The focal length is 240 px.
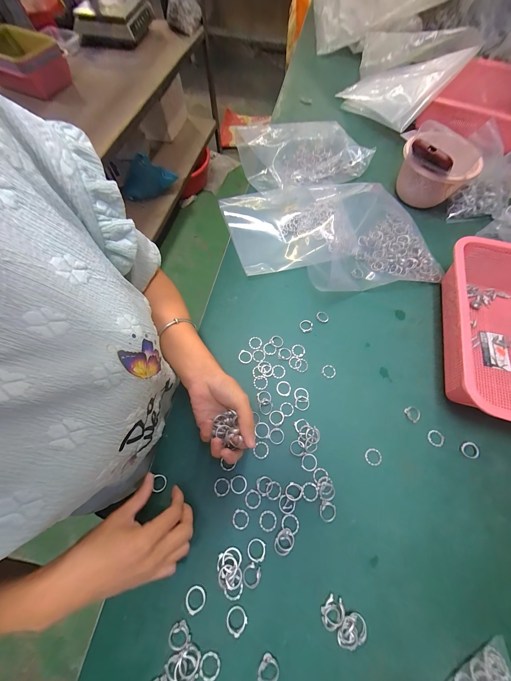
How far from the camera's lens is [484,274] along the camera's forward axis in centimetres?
45.9

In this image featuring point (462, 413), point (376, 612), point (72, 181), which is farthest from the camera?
point (462, 413)

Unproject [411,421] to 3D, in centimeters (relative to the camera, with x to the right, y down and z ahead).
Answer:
(23.6, 12.2, 35.8)

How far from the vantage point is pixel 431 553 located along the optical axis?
0.990 feet

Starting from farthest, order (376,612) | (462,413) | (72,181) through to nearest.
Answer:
(462,413)
(376,612)
(72,181)

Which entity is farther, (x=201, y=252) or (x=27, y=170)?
(x=201, y=252)

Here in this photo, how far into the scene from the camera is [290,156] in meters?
0.576

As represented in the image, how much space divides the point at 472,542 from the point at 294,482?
0.790 ft

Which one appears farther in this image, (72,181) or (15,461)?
(72,181)

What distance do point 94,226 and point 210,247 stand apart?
1.317 meters

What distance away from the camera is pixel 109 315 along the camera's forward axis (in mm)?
203

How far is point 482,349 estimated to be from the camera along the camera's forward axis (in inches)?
16.00

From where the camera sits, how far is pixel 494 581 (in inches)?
11.54

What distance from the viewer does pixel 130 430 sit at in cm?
22.4

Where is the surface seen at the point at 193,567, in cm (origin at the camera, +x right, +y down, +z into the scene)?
(-7.5, 27.4, 28.7)

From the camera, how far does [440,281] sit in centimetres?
45.5

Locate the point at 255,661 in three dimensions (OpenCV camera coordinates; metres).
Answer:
(-0.001, 0.345, 0.255)

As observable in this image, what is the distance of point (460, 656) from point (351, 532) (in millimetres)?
156

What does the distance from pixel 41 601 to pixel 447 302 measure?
25.97 inches

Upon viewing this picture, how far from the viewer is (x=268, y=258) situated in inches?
18.25

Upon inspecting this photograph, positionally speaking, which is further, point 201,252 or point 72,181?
point 201,252

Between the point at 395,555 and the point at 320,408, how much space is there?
7.62 inches

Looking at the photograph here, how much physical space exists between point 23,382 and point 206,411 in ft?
0.608
